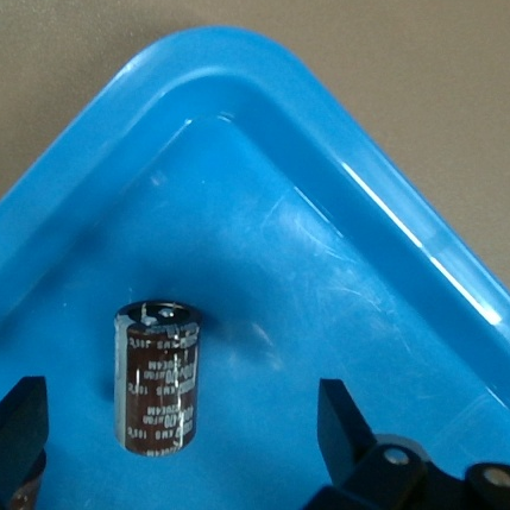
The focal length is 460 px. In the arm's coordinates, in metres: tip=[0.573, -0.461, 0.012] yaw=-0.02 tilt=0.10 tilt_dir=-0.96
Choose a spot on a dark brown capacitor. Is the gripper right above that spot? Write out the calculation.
Dark brown capacitor: pixel (158, 385)
Spot straight below the gripper: (182, 404)
Offset right in the image ≈ -0.007 m
Offset up in the image ≈ 0.014 m
Image right, in the arm's axes = (cos(yaw), sin(yaw)) = (cos(-0.02), sin(-0.02)) = (1.000, -0.020)
Image up, in the arm's axes = (-sin(yaw), cos(yaw)) = (0.020, 1.000)
Move = offset right · image right + offset up · image up = -0.007 · (1.000, -0.020) + 0.014 · (0.020, 1.000) = (-0.007, 0.014) m
Goal = tip + move = (0.573, -0.461) + (-0.007, 0.014) = (0.566, -0.447) m
Length of the move = √((-0.007)² + 0.014²) = 0.016 m
Lined up (within 0.02 m)? 0.016 < 0.02, so yes
